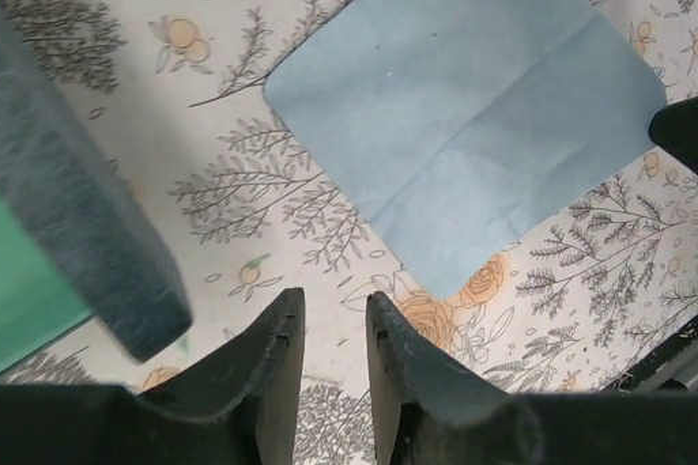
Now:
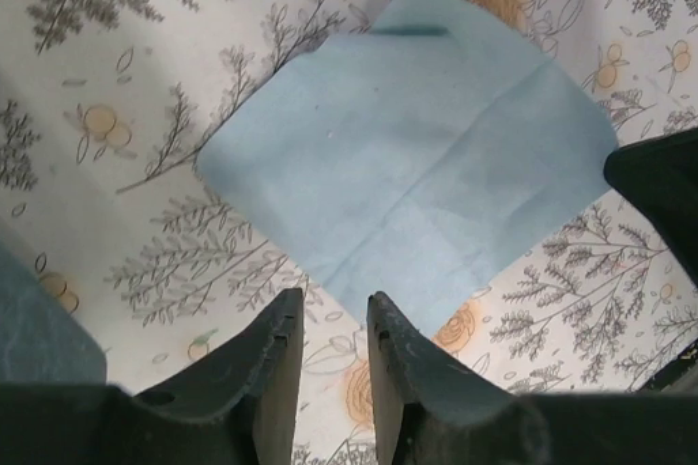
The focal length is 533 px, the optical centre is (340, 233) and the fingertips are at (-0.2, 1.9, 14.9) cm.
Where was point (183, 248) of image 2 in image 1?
[245, 169]
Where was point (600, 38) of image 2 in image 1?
[633, 15]
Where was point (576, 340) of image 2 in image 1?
[591, 303]
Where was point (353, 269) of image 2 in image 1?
[398, 208]
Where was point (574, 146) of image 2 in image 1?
[619, 104]
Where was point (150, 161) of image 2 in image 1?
[223, 79]
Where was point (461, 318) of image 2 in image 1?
[492, 269]
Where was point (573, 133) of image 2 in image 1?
[619, 92]
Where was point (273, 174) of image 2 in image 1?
[333, 108]
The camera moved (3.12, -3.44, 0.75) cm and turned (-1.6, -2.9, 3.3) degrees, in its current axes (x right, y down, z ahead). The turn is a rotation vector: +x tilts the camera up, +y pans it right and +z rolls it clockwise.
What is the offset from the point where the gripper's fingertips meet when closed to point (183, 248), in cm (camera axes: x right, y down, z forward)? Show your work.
Match in image 1: (245, 169)
Lens distortion: small
With the camera's turn undone = (245, 169) rotated by (1.6, 2.9, -3.3) degrees = (268, 159)
Shift in y = 159 - 248 = -89 px
Pixels from centre = 159 - 233 = -74 px
Depth = (focal length × move down - pixels from centre × move ahead) / shift = (533 × (-3.44) - (-74) × 0.75) / (-89) = (-1833.52 - (-55.5)) / (-89) = -1778.02 / (-89) = 20.0 cm
Right of the camera = (x - centre x) × depth / focal length = (183 - 340) × 20.0 / 533 = -5.9 cm
Down from the camera = (y - centre y) × depth / focal length = (248 - 233) × 20.0 / 533 = 0.6 cm
Offset = (right, down, depth) - fingertips = (-5.9, 0.6, 20.0) - (-0.2, 1.9, 14.9) = (-5.7, -1.3, 5.1) cm
If I closed now, would that point be between the fingertips? no
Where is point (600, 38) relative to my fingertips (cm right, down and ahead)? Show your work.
Match in image 1: (633, 15)
Lens distortion: small
With the camera's turn undone = (633, 15) rotated by (1.6, 2.9, -3.3) degrees = (659, -27)
Shift in y = -27 - 38 = -65 px
Pixels from centre = -27 - 233 = -260 px
Depth = (focal length × move down - pixels from centre × move ahead) / shift = (533 × (-3.44) - (-260) × 0.75) / (-65) = (-1833.52 - (-195)) / (-65) = -1638.52 / (-65) = 25.2 cm
Right of the camera ≈ 12.5 cm
Down from the camera ≈ -9.3 cm
Offset = (right, down, depth) - fingertips = (12.5, -9.3, 25.2) - (-0.2, 1.9, 14.9) = (12.7, -11.2, 10.3) cm
If I closed now, would that point be between the fingertips? no
